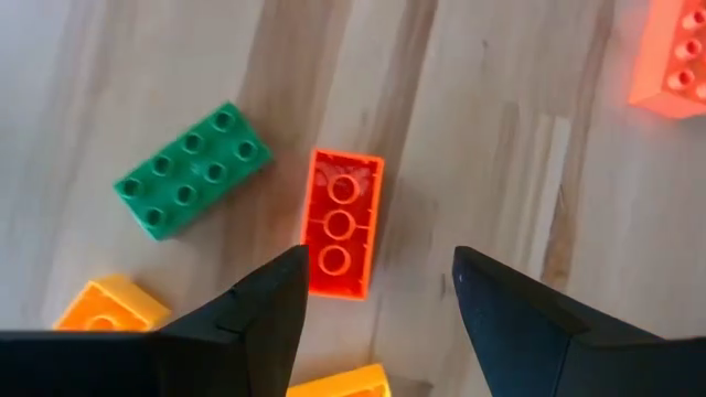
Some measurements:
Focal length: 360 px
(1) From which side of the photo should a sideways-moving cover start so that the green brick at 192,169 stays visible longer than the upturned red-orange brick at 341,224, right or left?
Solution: right
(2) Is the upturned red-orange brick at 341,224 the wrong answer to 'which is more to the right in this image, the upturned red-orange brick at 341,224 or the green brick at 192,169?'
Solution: no
